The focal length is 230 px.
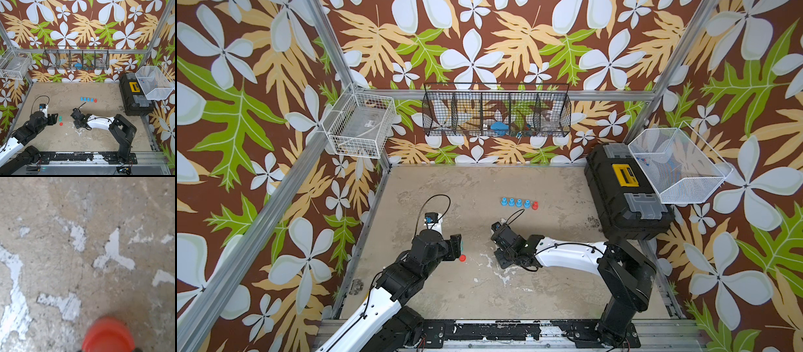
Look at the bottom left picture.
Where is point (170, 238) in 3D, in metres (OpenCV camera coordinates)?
(0.045, -0.013, 0.120)

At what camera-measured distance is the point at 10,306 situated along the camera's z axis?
0.131 meters

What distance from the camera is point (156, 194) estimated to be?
11.8 cm

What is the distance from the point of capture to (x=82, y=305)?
0.127m

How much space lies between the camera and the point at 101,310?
12.6 cm

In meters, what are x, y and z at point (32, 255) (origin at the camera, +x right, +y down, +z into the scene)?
(-0.029, -0.005, 0.127)

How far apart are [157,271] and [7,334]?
86 millimetres

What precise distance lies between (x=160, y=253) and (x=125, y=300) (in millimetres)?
30

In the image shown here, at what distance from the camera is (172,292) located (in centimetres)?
12.2

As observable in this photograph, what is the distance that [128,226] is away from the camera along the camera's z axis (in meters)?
0.121

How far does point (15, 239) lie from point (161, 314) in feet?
0.284

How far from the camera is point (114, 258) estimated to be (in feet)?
0.405

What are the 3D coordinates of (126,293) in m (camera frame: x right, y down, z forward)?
(0.021, 0.014, 0.124)

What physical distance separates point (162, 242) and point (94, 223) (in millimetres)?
38

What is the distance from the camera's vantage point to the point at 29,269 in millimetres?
128

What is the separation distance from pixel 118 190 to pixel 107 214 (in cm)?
1.3

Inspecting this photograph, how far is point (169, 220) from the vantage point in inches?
4.68
